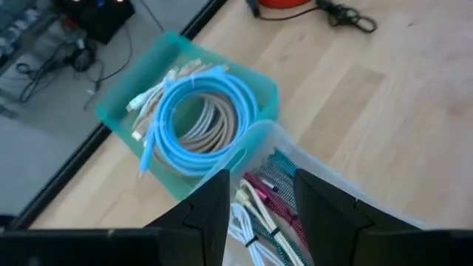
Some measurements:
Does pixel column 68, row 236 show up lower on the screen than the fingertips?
yes

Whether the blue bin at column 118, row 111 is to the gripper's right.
no

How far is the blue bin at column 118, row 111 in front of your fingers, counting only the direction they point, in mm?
about 320 mm

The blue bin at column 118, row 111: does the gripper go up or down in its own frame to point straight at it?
down

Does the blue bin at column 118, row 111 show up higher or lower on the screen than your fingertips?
higher

